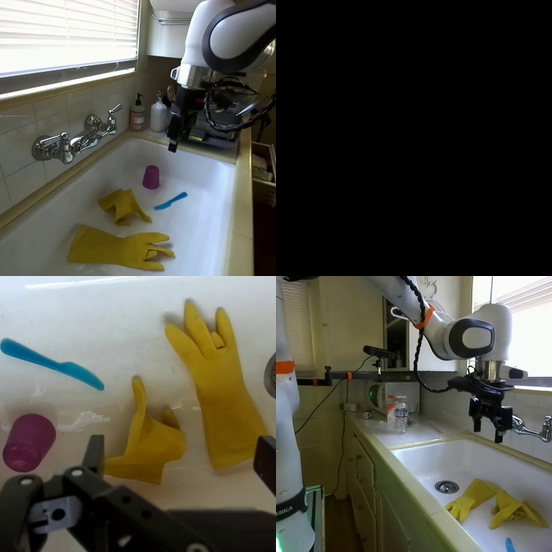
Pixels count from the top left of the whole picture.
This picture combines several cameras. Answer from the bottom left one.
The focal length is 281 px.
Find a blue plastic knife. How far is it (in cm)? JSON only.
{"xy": [52, 364], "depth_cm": 45.0}
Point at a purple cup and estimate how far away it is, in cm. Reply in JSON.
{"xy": [29, 442], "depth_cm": 42.2}
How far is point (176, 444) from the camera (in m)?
0.454
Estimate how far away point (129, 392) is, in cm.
48.3
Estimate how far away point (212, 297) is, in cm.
42.9
